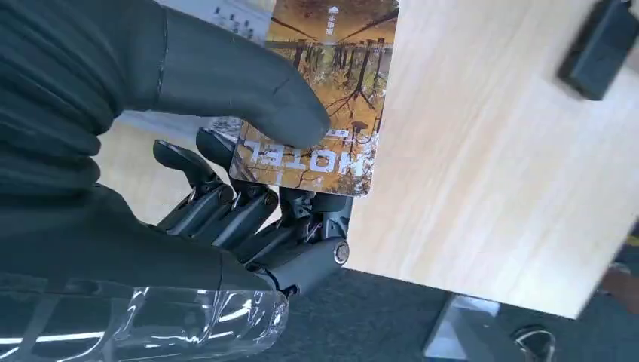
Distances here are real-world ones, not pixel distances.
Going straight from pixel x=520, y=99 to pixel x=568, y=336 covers 196.4 cm.
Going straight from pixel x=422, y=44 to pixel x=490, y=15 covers 6.3 cm.
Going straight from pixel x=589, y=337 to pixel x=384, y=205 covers 216.7 cm.
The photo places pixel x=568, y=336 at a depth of 166.0 cm.
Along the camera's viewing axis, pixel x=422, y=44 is 23.6 cm out.
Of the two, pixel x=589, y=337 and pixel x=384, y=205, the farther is pixel x=589, y=337.
